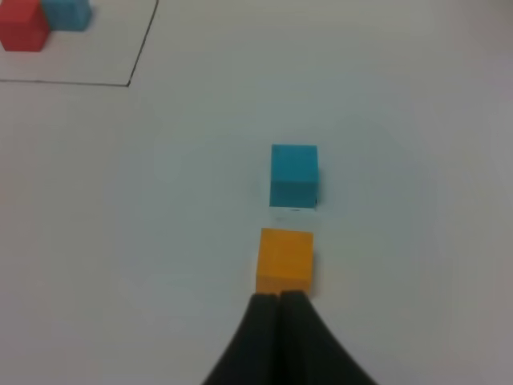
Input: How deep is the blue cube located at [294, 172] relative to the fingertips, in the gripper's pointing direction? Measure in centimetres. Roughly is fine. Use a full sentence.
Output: The axial distance from the jaws to the blue cube located at [294, 172] is 28cm.
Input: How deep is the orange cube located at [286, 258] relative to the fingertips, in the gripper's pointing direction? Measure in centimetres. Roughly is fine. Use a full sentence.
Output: The axial distance from the jaws to the orange cube located at [286, 258] is 22cm.
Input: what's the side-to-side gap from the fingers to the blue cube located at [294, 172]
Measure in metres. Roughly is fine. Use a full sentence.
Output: Centering the tool tip on the blue cube located at [294, 172] calls for a sideways translation of 0.04m right.
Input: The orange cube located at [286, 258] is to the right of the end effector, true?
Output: yes
